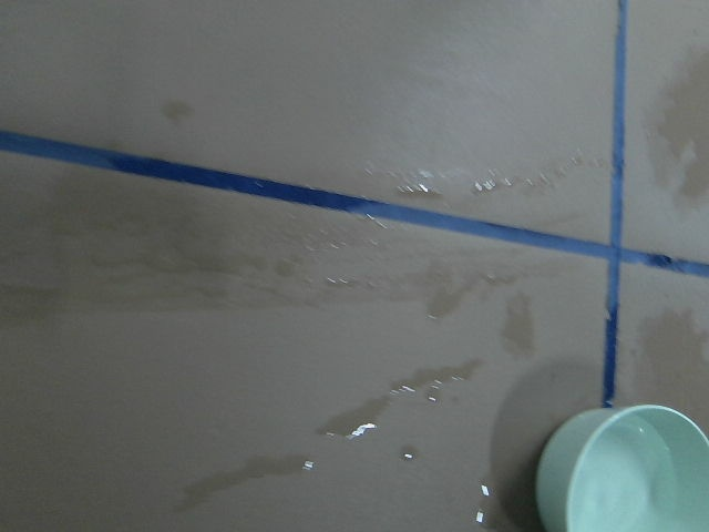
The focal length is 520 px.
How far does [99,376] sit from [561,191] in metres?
0.310

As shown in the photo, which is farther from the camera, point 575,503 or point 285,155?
point 575,503

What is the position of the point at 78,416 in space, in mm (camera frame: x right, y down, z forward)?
(-141, 75, 261)

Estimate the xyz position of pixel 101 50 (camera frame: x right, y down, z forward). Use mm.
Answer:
(-136, -117, 276)

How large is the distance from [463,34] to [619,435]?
0.945 feet

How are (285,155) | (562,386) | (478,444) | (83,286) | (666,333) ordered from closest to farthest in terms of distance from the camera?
(83,286) → (285,155) → (478,444) → (562,386) → (666,333)

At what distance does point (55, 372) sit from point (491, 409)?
25.1 centimetres

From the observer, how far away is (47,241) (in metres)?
0.262

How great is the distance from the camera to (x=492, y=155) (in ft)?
1.126

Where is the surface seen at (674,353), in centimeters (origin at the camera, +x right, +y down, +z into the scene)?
(23.4, 6.2, 37.7)

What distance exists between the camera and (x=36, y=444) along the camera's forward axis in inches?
10.04

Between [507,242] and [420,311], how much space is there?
7.9 centimetres

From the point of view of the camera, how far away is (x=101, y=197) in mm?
271

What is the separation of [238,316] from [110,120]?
12.5cm

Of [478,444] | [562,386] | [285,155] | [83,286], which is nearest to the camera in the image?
[83,286]

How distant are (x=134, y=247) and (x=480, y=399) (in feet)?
0.738

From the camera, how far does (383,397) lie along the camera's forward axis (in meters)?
0.309

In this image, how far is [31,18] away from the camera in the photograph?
0.874 ft

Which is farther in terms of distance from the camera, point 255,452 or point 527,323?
point 527,323

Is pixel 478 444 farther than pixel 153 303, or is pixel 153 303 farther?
pixel 478 444

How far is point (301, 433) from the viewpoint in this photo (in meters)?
0.294

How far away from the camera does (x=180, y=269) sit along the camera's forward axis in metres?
0.280

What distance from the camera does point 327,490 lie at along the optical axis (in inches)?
11.64
